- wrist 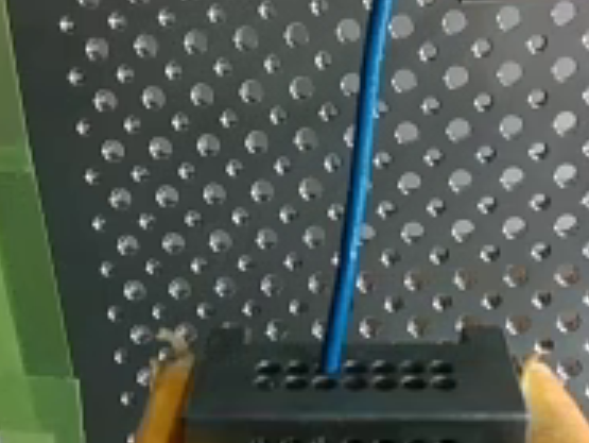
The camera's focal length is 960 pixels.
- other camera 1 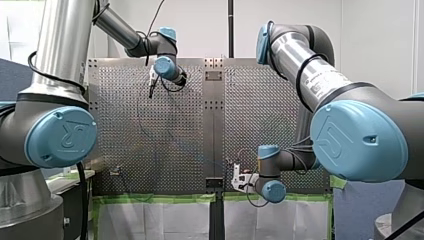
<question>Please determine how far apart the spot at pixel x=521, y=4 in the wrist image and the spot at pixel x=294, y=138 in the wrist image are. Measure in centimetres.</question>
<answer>roughly 9.9 centimeters</answer>
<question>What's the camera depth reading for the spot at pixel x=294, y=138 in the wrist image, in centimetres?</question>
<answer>roughly 38.1 centimeters</answer>
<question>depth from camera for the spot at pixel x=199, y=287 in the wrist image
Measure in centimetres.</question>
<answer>roughly 40.4 centimeters</answer>
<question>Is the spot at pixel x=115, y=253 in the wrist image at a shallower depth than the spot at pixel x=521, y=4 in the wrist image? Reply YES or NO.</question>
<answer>NO</answer>
